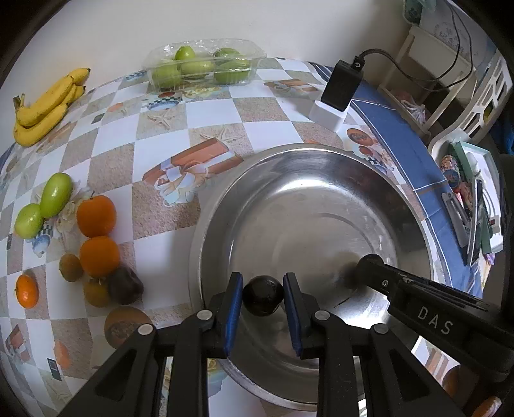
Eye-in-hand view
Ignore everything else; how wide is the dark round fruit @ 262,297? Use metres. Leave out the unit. 0.024
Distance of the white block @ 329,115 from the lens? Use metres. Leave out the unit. 0.223
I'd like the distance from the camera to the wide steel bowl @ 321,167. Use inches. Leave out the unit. 7.2
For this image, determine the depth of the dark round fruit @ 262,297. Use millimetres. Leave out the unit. 111
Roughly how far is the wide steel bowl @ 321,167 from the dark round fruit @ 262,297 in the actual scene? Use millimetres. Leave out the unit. 138
